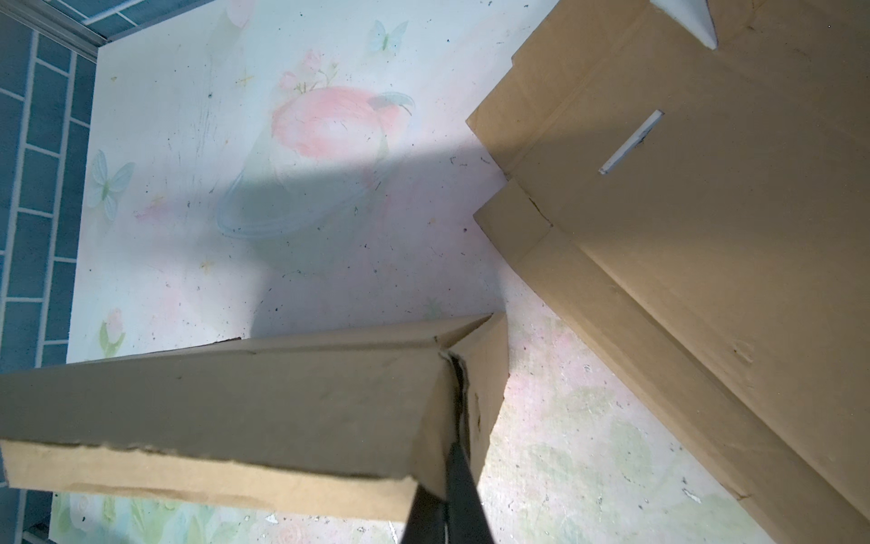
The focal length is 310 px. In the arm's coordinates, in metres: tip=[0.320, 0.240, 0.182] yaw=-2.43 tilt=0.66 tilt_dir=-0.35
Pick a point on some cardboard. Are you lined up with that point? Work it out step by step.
Cardboard: at (699, 257)
Where the gripper would land if lowered straight down: (512, 371)
Offset right in the picture ≈ 0.132 m
Offset up in the picture ≈ 0.081 m
Picture right, in the arm's axes = (cos(yaw), sin(yaw)) = (cos(-2.43), sin(-2.43)) = (-0.757, -0.653)
Picture up, in the arm's axes = (-sin(yaw), cos(yaw)) = (0.653, -0.757)
Move = offset right · picture right + offset up · picture up = 0.132 · (-0.757, -0.653) + 0.081 · (0.653, -0.757) = (-0.047, -0.148) m
New position = tip + move = (0.320, 0.240) + (-0.047, -0.148) = (0.273, 0.092) m
Distance to move = √((-0.047)² + (-0.148)²) = 0.155 m
Lined up (within 0.02 m)? 0.155 ≥ 0.02, so no
